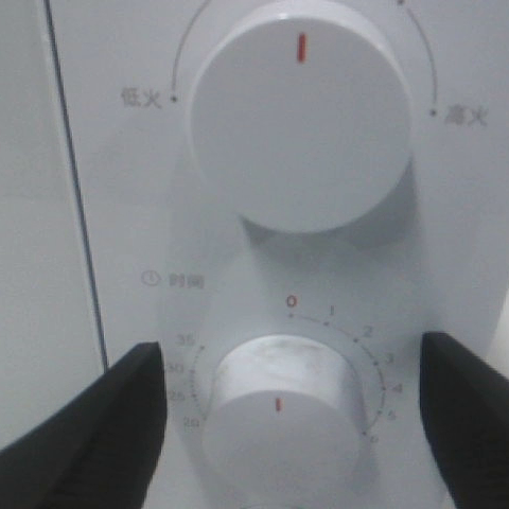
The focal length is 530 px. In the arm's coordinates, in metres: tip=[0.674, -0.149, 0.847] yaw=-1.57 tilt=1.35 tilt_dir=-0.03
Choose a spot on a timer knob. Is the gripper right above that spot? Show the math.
Timer knob: at (280, 407)
Going straight down, the gripper lands at: (287, 372)
Gap right in the picture ~ -0.002 m
Gap up in the picture ~ -0.009 m
Picture right, in the arm's axes = (cos(yaw), sin(yaw)) = (cos(-1.57), sin(-1.57)) = (0.001, -1.000)
Picture up, in the arm's axes = (-sin(yaw), cos(yaw)) = (1.000, 0.001)
Move = gap right * picture right + gap up * picture up = -0.002 * (0.001, -1.000) + (-0.009) * (1.000, 0.001) = (-0.009, 0.002) m
Target = tip + move = (0.674, -0.149) + (-0.009, 0.002) = (0.665, -0.147) m
Length of the move = sqrt((-0.009)**2 + 0.002**2) = 0.009 m
Lined up (within 0.02 m)? 0.009 < 0.02, so yes
